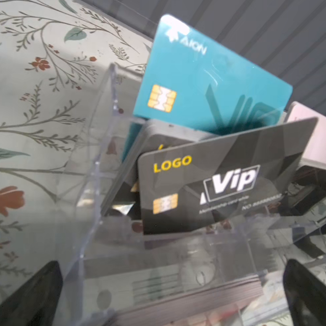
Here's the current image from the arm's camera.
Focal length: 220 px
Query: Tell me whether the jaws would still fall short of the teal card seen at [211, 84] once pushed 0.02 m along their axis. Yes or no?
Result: yes
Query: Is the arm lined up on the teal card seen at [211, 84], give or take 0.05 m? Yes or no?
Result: no
